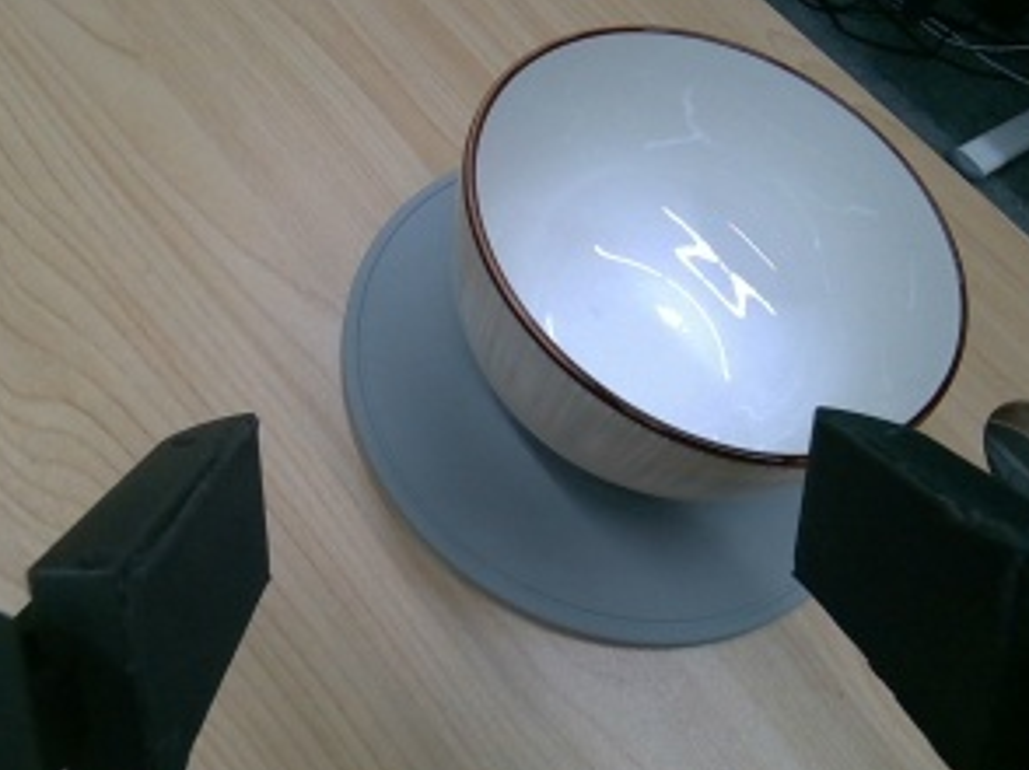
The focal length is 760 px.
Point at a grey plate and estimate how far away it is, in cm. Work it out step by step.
Position in the image: (638, 568)
Edges: (354, 283), (743, 630)
Span in pixels = sqrt((743 - 354)^2 + (630 - 283)^2) = 521 px
True span ≈ 13.8 cm
Depth = focal length * true span / span in pixels = 760 * 13.8 / 521 = 20.1 cm
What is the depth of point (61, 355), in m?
0.191
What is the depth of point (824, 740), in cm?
18.8
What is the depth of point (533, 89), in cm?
16.7
